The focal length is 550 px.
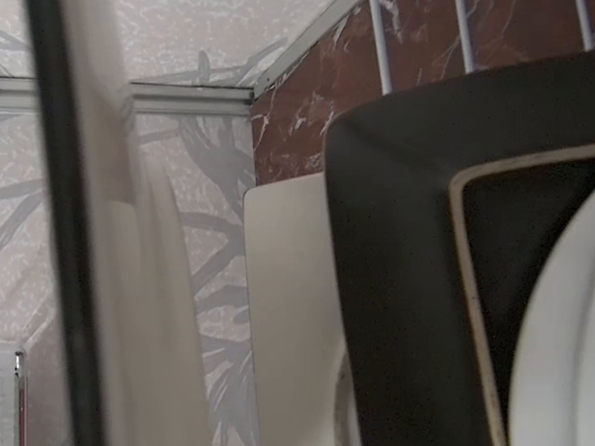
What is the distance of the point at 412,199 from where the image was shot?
191 mm

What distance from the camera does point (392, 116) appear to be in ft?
0.660

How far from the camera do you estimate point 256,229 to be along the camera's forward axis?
253mm

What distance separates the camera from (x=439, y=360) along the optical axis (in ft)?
0.596

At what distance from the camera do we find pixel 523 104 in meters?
0.200

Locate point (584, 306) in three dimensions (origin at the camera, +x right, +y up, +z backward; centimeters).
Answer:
(7.3, -2.2, -16.7)

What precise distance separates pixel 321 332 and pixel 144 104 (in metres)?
0.594

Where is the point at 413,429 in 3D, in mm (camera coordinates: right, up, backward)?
(34, -62, -181)

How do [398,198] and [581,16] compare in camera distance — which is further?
[581,16]

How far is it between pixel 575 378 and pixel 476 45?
323mm

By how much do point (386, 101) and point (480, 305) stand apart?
0.071m

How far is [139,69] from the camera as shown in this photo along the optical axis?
2.315ft

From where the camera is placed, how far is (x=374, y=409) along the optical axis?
0.609ft

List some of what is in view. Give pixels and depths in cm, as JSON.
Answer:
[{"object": "black square plate", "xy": [406, 370], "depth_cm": 18.4}]

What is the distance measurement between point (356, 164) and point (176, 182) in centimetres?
61.1

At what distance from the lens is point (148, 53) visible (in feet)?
2.211

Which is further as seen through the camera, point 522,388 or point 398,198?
point 398,198

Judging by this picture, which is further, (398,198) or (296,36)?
(296,36)
